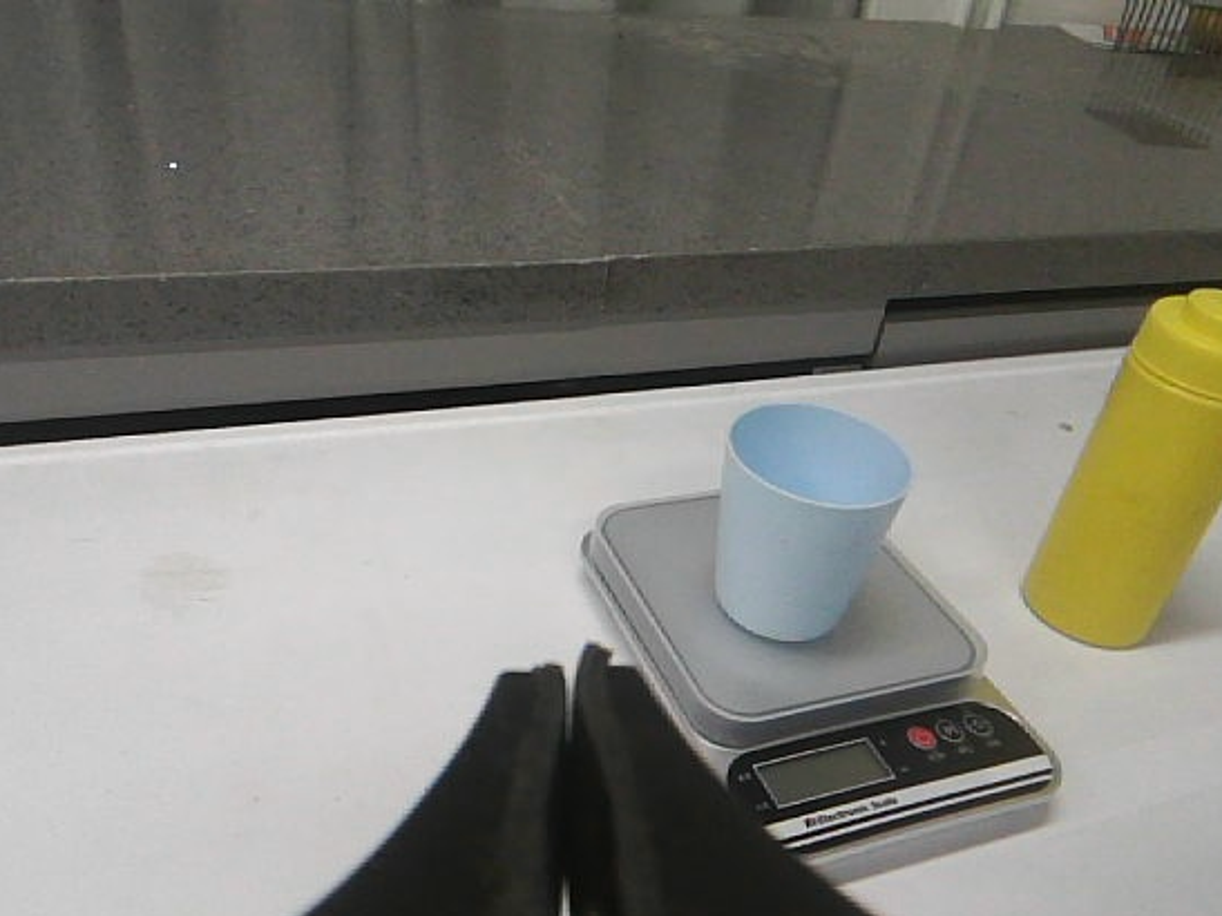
gripper aperture needed for the cup at (816, 481)? Tell me briefly.
Best guess: 2.6 inches.
